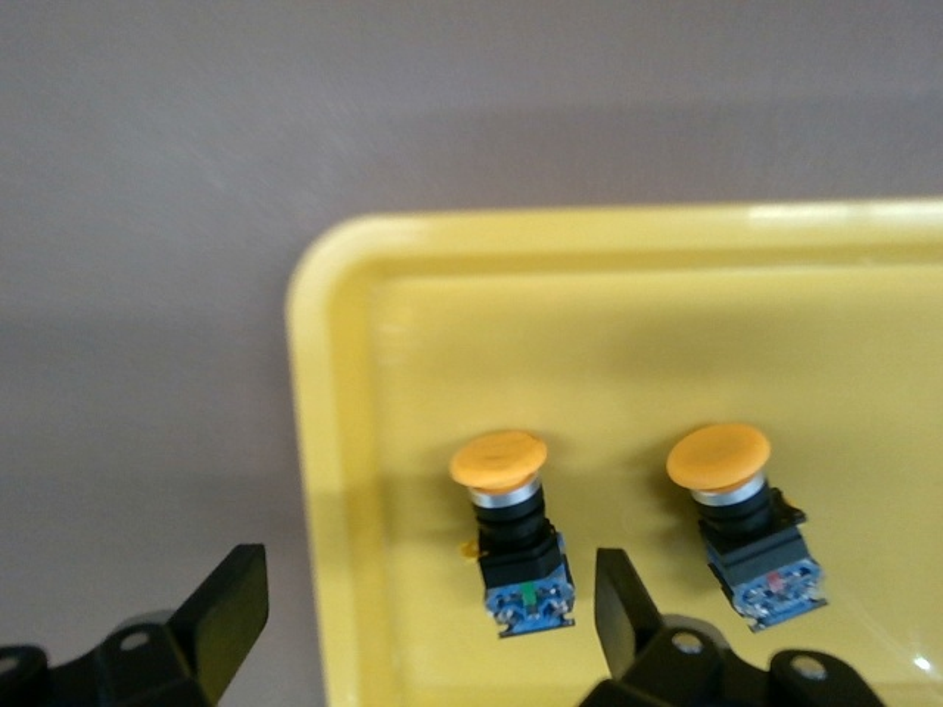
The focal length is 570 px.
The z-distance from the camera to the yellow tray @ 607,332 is 0.23 m.
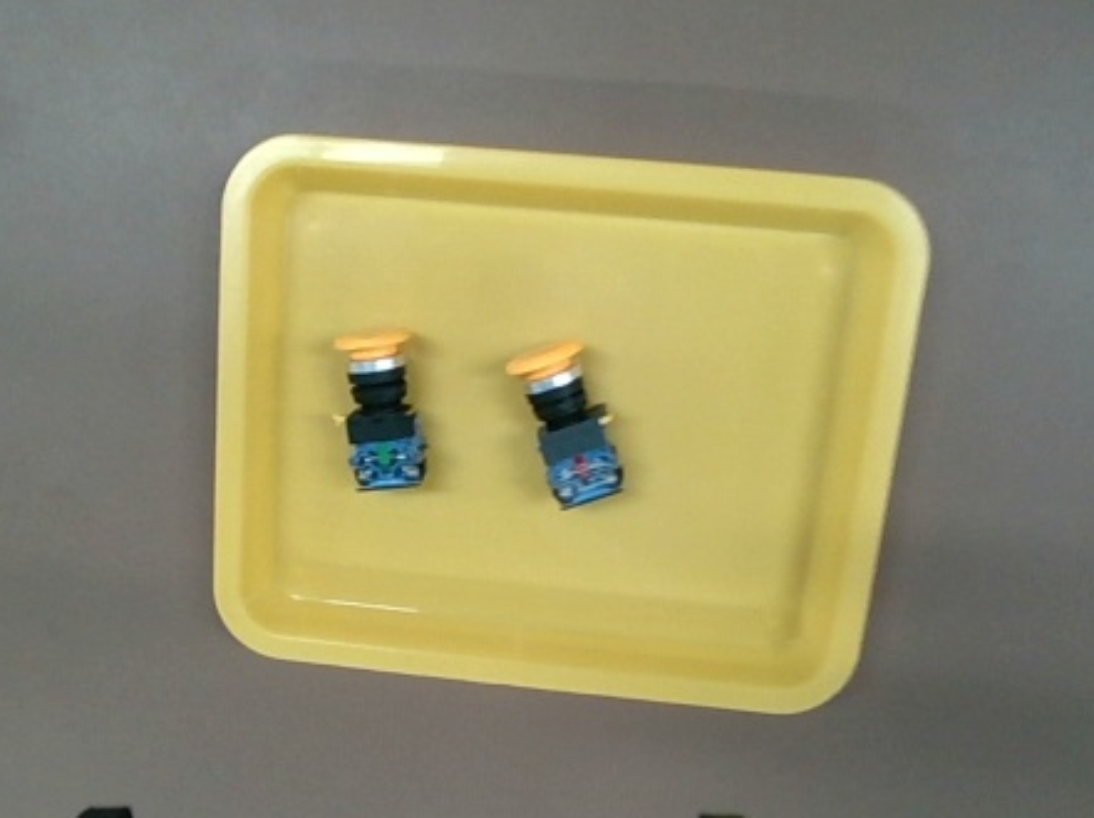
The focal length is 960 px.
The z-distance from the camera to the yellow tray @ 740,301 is 0.48 m.
